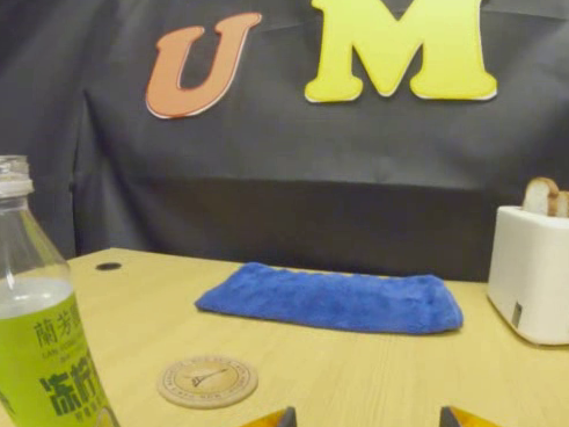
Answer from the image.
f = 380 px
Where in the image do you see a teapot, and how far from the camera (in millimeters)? I can't answer that: there isn't a teapot in the photo.
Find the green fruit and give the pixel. This image doesn't seem to have a green fruit in it.
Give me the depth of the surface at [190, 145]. I'd estimate 833 mm.
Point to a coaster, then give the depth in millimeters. [208, 382], 289 mm
